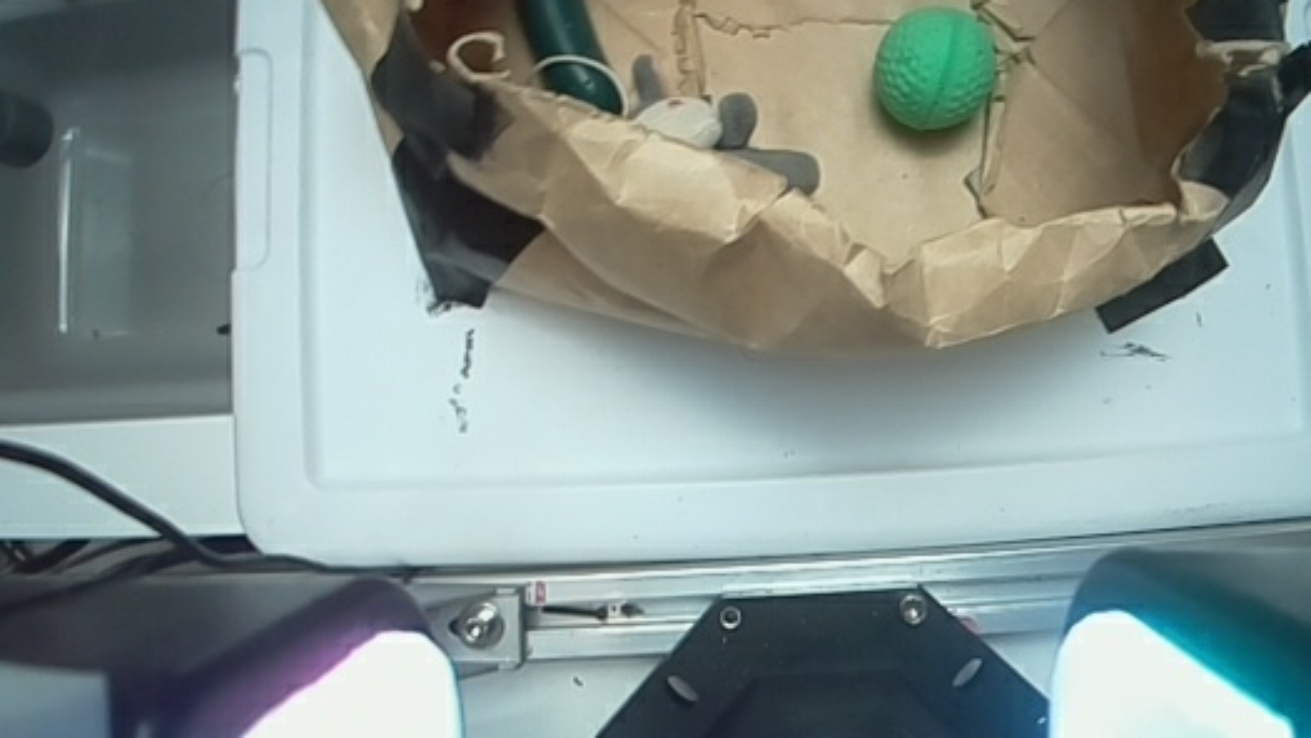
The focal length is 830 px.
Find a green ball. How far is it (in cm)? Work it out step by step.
Pixel: (938, 66)
Edge pixels: (873, 69), (995, 69)
Apparent size = 995 - 873 = 122 px
Actual size ≈ 4.0 cm
Depth = focal length * actual size / apparent size = 830 * 4.0 / 122 = 27.2 cm
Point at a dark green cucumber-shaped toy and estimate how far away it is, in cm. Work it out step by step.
Pixel: (562, 11)
Edge pixels: (526, 42), (590, 19)
Apparent size = sqrt((590 - 526)^2 + (42 - 19)^2) = 68 px
Actual size ≈ 2.4 cm
Depth = focal length * actual size / apparent size = 830 * 2.4 / 68 = 29.3 cm
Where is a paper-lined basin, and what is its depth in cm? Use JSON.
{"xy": [719, 260], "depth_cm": 18.8}
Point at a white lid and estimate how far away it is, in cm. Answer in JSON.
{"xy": [791, 437], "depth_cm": 29.2}
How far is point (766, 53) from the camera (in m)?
0.30
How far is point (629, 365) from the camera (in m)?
0.29
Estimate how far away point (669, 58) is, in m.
0.30
